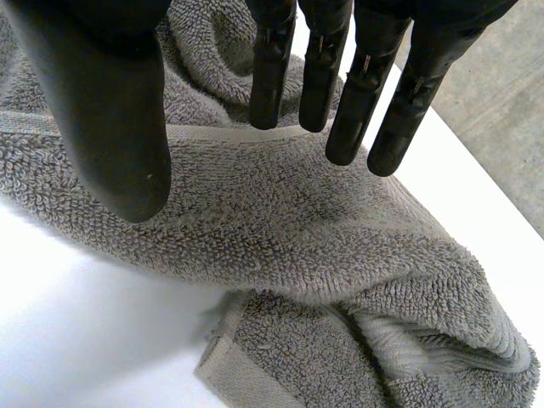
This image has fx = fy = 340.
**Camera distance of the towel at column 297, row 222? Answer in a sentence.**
By my estimate, the towel at column 297, row 222 is 15.8 cm from the camera.

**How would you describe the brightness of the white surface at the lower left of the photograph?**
Very bright, nearly overexposed

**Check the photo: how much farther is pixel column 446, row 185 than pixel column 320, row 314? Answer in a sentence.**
Behind pixel column 320, row 314, at a greater camera distance, sits pixel column 446, row 185, by 29.9 cm.

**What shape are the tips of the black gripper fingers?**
Smooth and rounded

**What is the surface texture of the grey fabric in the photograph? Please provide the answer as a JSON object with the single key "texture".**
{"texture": "looped terry pile"}

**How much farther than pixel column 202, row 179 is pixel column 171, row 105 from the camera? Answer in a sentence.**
In this image, pixel column 171, row 105 is behind pixel column 202, row 179 by roughly 3.1 cm.

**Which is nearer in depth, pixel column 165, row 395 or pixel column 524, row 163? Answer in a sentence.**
Weighing pixel column 165, row 395 against pixel column 524, row 163 for camera distance, the nearer is pixel column 165, row 395.

